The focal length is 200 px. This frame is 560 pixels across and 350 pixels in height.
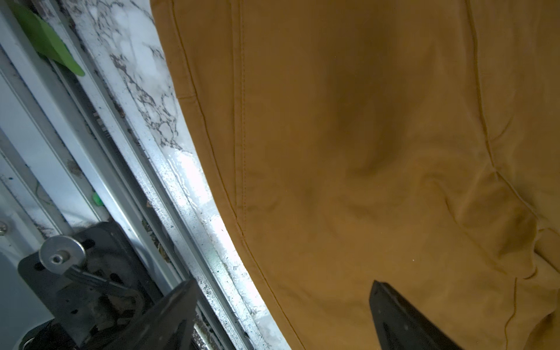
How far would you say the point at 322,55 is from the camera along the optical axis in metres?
0.139

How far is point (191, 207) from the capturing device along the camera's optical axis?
17.5 centimetres

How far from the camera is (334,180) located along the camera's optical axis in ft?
0.536

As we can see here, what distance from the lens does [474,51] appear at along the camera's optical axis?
14.5cm

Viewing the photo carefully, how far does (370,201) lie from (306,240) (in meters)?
0.064

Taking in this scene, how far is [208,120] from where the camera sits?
0.145 metres

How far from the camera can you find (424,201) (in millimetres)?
172

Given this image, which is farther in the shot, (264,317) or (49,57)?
(264,317)

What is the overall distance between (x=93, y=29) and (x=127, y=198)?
4.73 inches

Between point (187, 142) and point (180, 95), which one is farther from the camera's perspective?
point (187, 142)

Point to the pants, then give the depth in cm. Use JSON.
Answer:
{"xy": [363, 152], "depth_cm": 15.9}

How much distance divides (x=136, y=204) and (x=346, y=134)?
0.615 ft

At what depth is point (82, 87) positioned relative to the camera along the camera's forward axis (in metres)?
0.151

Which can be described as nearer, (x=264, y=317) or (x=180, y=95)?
(x=180, y=95)

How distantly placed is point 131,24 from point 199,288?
0.216 m

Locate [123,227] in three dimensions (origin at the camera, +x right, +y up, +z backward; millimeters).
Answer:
(-129, -37, -158)

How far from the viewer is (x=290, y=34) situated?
13.3cm

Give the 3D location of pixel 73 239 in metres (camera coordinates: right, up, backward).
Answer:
(-0.155, -0.042, -0.145)
